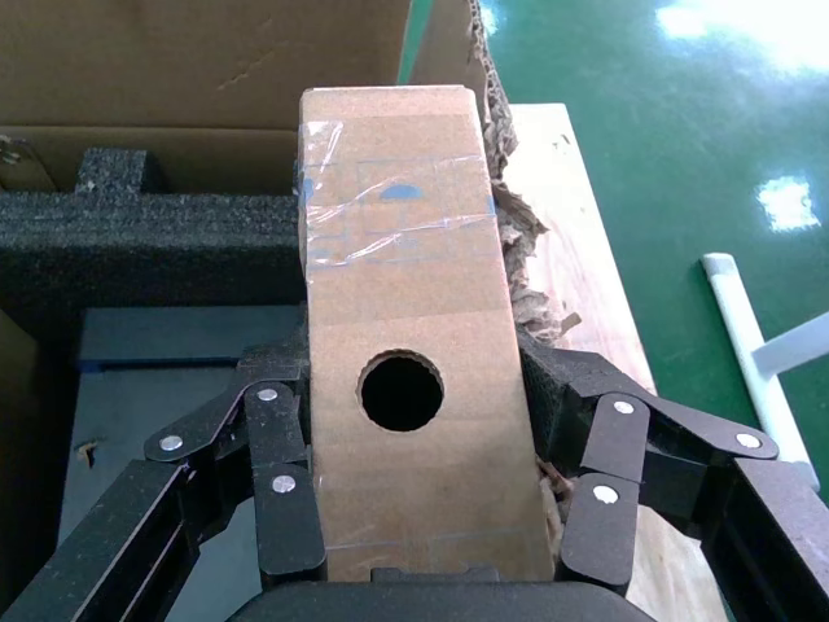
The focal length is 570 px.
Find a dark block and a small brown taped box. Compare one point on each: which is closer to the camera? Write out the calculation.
Dark block: pixel (108, 245), depth ~ 34.3 cm
Small brown taped box: pixel (428, 493), depth ~ 12.0 cm
Compare the depths: 12.0 < 34.3
Answer: small brown taped box
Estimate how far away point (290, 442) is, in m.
0.099
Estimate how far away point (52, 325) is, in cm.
41.2
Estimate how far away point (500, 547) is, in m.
0.117
